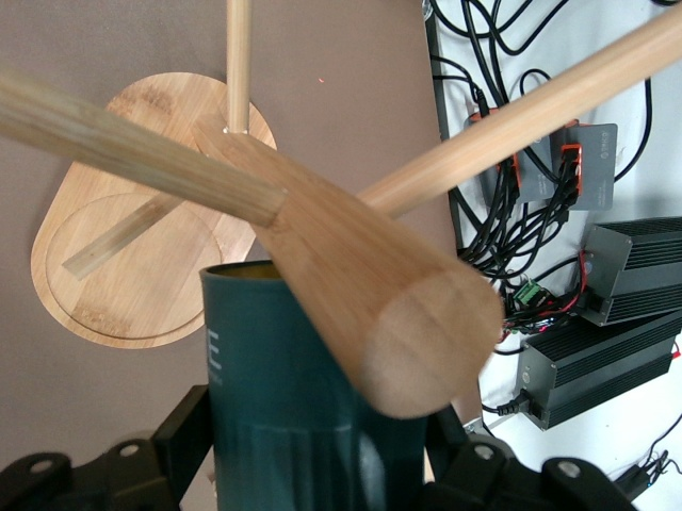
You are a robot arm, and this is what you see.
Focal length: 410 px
Query: For this image, determine the depth of the cup at (287,405). Measure in centimeters. Round it.
Result: Around 10 centimetres.
Query: How far apart are the surface at (401,479) and the cup at (287,405) in real space, point to point (centimeters)? Round it.
Result: Around 4 centimetres.
Query: In this picture, how far from the camera is the wooden rack at (362,289) (centimeters)? Round it.
Result: Around 6 centimetres.
Query: how far away is the surface at (471,31) from the camera in this shot
Measure in centimeters. Round it.
Result: Around 32 centimetres.
Query: From where this photo was taken, how far away is the surface at (486,344) (centimeters)? Round it.
Result: Around 6 centimetres.
